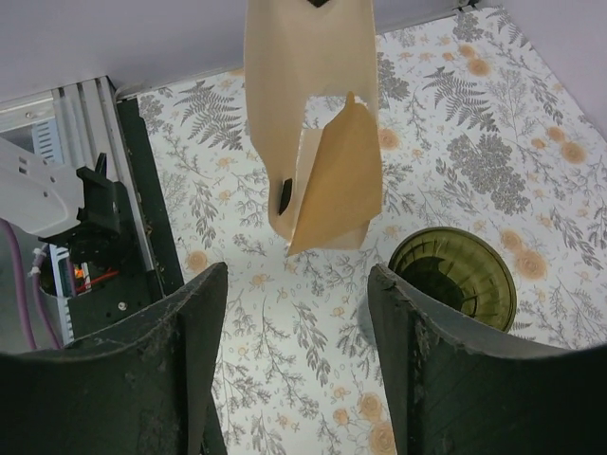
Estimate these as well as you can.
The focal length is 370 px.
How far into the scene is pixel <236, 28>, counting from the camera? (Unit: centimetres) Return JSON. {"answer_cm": 63.5}
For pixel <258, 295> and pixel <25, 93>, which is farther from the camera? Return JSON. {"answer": "pixel <25, 93>"}
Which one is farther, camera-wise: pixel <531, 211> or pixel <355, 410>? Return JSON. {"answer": "pixel <531, 211>"}
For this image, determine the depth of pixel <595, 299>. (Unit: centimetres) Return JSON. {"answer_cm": 50.9}
